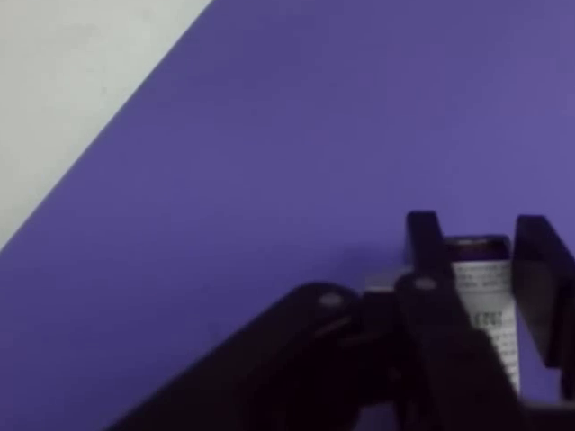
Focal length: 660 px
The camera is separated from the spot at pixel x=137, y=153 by 7.9 inches.
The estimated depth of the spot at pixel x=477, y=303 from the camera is 6.5 inches.
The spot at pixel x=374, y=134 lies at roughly 7.6 inches from the camera.
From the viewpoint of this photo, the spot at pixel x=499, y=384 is 3.5 inches away.
